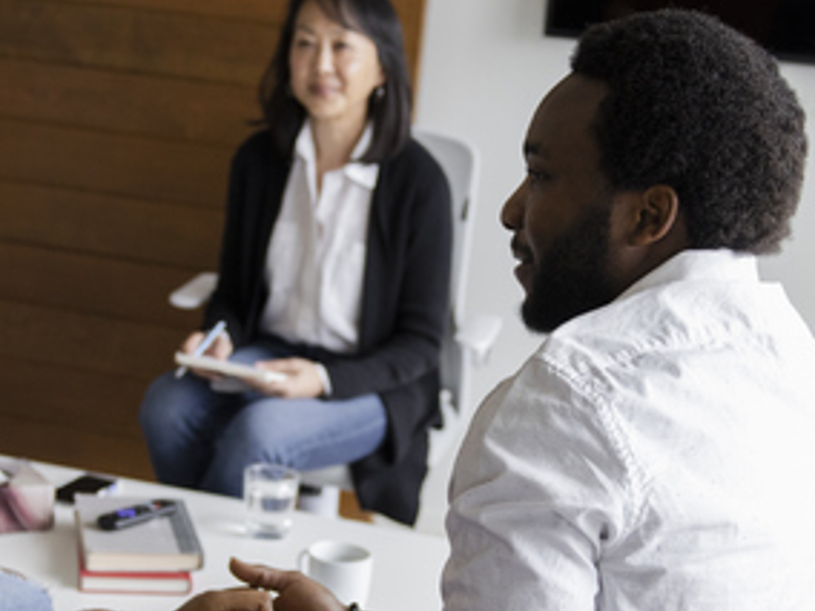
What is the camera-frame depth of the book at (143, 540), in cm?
203.9
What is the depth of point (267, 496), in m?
2.22
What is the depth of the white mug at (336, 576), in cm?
199.2
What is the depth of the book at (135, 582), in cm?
201.4
